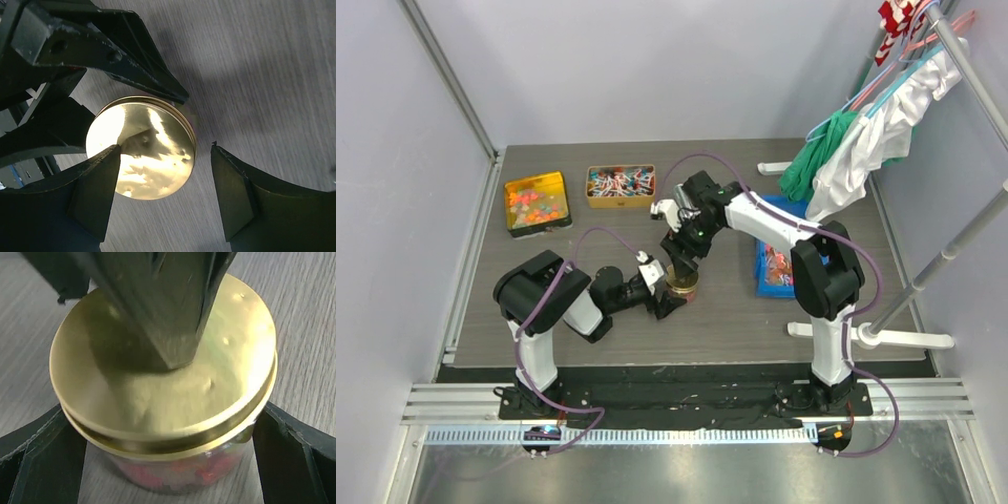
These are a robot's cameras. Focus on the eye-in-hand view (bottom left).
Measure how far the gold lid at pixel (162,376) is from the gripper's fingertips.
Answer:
roughly 52 millimetres
